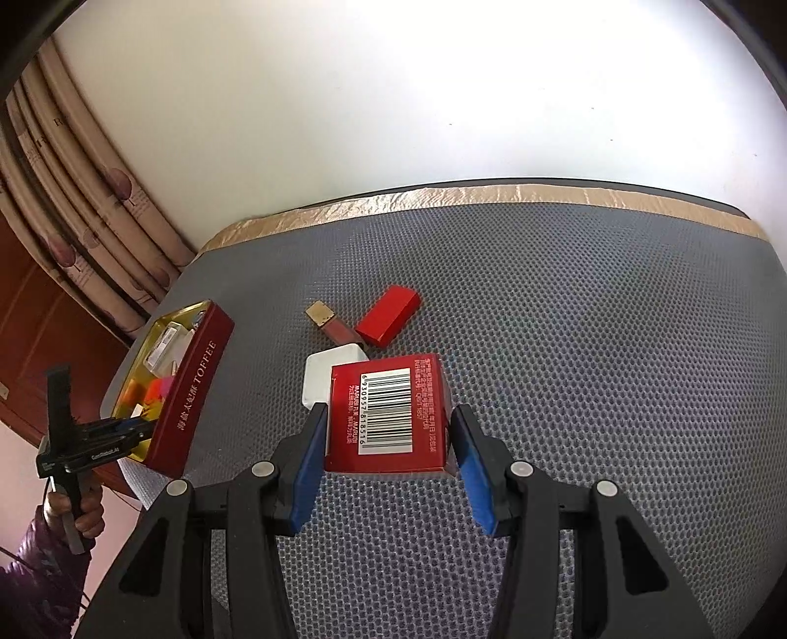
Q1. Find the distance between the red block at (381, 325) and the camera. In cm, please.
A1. About 25.7 centimeters from the camera.

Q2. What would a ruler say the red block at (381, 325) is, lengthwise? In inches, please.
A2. Somewhere around 2.4 inches.

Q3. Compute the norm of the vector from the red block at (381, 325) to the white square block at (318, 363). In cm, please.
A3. 6.2 centimeters or so.

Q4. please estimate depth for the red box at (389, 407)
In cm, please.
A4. About 10.2 centimeters from the camera.

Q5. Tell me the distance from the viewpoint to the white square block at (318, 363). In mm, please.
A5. The white square block at (318, 363) sits about 238 millimeters away.

